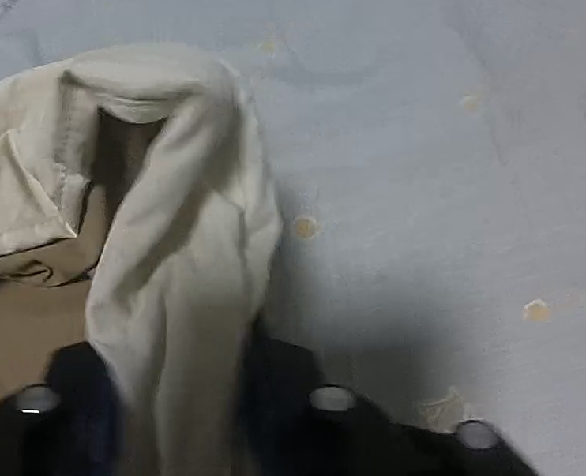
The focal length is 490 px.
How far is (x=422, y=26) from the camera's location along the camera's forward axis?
0.891ft

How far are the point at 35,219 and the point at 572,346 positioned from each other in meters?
0.233

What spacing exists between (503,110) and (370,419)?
22.1 cm

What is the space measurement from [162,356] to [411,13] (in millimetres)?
260

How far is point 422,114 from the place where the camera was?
25.2 cm

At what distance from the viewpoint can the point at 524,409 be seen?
19.6 centimetres

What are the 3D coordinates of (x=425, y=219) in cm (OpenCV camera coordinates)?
(6.4, -0.8, 23.1)

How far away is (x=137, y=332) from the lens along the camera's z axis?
99 mm

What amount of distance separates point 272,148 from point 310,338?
98 mm

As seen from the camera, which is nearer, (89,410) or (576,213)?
(89,410)

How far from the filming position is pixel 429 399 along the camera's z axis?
201 millimetres

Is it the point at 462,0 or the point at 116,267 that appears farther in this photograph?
the point at 462,0

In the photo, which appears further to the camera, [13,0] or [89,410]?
[13,0]

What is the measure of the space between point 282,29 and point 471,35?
0.118 m

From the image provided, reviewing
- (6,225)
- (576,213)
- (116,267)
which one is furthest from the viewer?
(576,213)

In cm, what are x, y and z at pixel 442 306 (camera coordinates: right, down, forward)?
(6.9, 3.2, 21.6)

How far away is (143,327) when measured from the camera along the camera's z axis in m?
0.100

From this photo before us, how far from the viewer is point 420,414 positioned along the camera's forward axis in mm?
199

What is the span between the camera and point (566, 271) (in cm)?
21.7

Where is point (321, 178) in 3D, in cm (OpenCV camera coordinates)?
(1.4, -2.9, 24.2)

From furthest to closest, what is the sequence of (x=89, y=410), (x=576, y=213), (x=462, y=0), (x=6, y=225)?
(x=462, y=0) > (x=576, y=213) > (x=6, y=225) > (x=89, y=410)

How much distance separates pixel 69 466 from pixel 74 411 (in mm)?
11

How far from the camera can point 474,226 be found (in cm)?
22.8
